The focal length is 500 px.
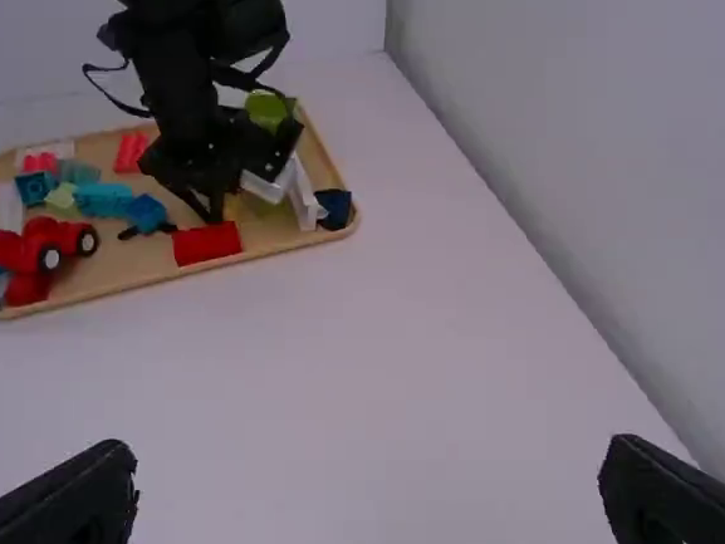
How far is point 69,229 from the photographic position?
1.563ft

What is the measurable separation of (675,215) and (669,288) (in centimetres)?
6.2

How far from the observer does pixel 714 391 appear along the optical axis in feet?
1.257

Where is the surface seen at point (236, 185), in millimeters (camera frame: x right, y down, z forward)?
(-119, -82, 471)

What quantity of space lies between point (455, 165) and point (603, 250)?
225 mm

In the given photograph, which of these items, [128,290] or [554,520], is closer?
[554,520]

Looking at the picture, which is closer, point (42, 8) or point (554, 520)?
point (554, 520)

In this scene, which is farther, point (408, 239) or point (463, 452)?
point (408, 239)

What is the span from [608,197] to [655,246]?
6.5cm

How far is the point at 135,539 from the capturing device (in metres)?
0.333

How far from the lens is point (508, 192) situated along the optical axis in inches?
23.78

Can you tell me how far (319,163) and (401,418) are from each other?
1.114 ft

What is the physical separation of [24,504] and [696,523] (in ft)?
0.307

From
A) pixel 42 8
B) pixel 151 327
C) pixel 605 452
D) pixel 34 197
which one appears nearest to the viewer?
pixel 605 452

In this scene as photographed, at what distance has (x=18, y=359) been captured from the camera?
16.58 inches

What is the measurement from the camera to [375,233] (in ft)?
1.766

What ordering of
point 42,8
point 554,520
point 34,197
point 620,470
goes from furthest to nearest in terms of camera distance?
1. point 42,8
2. point 34,197
3. point 554,520
4. point 620,470

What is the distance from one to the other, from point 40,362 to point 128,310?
81mm

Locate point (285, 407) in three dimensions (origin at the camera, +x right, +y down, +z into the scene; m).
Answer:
(-0.063, 0.111, 0.400)

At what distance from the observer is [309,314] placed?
0.463 meters

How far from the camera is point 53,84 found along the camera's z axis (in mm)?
694

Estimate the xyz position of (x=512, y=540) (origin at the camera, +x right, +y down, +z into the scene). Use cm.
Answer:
(10.5, 19.0, 33.9)

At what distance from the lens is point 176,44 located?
1.248ft
